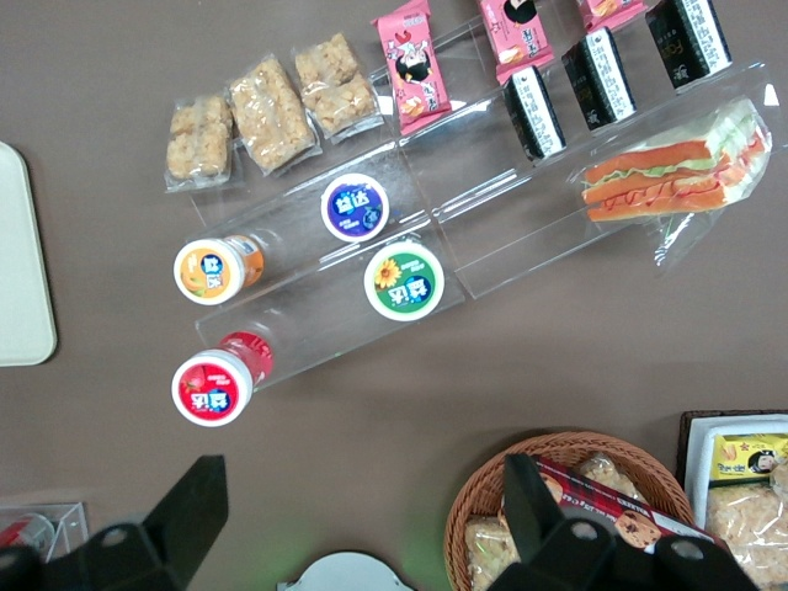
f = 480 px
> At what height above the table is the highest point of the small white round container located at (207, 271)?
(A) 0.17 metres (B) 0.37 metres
A
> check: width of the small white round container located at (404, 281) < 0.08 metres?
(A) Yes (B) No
A
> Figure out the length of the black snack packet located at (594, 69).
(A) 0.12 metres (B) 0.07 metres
B
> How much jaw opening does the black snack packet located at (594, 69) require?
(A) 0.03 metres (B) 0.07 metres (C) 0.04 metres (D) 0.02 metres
C
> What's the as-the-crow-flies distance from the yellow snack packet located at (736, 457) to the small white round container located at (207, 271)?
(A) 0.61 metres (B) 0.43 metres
A
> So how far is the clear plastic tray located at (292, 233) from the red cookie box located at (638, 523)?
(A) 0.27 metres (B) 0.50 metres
B
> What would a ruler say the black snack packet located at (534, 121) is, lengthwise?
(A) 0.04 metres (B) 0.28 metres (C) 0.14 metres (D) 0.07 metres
D
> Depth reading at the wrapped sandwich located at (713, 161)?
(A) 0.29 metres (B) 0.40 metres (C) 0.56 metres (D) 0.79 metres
A
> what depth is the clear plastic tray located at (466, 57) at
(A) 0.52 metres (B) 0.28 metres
A
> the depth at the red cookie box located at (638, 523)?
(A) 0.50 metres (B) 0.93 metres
A
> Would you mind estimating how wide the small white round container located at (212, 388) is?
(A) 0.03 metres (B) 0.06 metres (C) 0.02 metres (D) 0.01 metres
B
